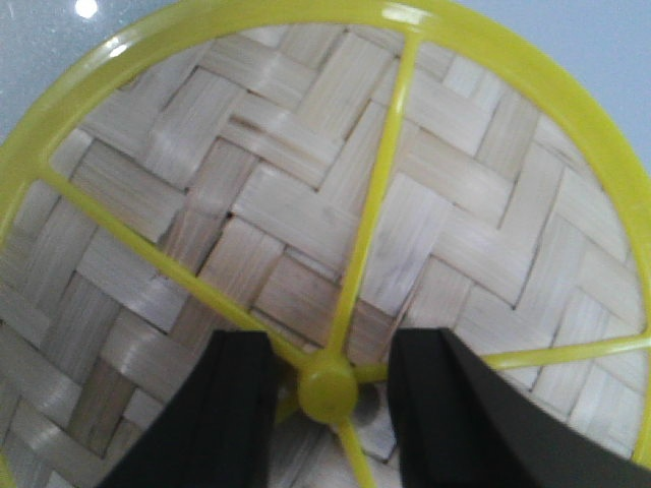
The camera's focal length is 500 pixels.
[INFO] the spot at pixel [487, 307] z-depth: 0.134 meters.
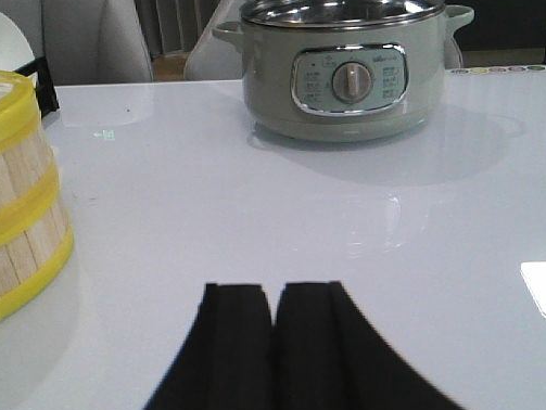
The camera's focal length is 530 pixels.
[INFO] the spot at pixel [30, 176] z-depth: 0.398 meters.
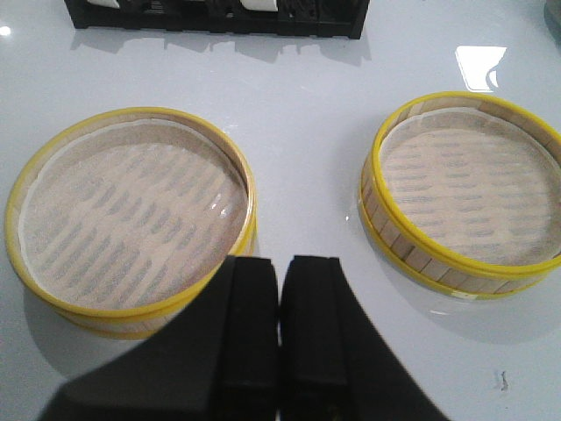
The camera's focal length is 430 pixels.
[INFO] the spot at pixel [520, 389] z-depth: 0.385 meters.
